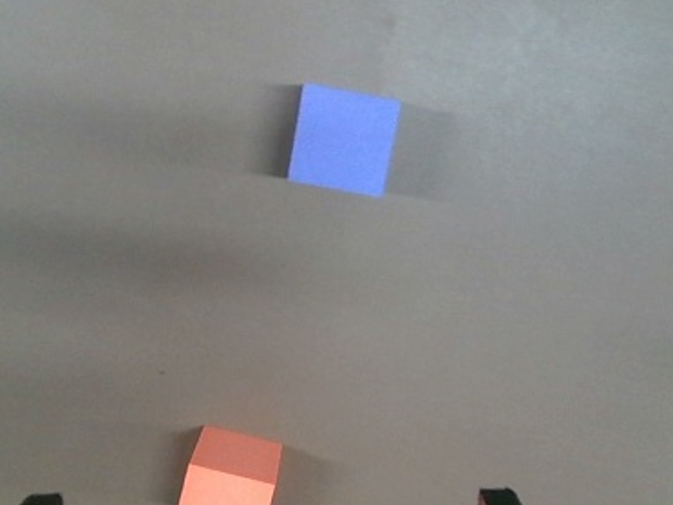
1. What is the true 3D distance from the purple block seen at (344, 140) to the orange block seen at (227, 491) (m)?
0.252m
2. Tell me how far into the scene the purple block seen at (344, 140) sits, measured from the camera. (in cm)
42.5cm
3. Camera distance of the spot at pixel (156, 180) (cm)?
49.0cm
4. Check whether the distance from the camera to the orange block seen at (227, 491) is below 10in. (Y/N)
N
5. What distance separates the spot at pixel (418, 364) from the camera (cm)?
52.0cm
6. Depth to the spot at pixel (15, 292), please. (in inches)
20.1in
